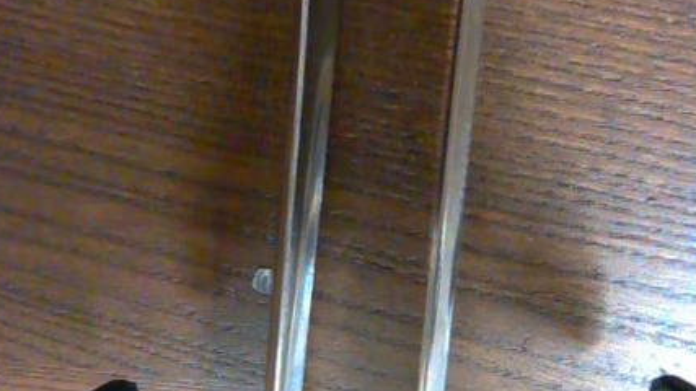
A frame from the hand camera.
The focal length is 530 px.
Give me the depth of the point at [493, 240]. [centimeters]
9.8 centimeters
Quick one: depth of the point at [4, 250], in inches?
4.4 inches
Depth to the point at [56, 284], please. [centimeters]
11.2 centimeters
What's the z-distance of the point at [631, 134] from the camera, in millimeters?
89 millimeters
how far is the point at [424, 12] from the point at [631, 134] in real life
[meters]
0.042 meters
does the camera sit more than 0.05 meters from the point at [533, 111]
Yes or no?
yes
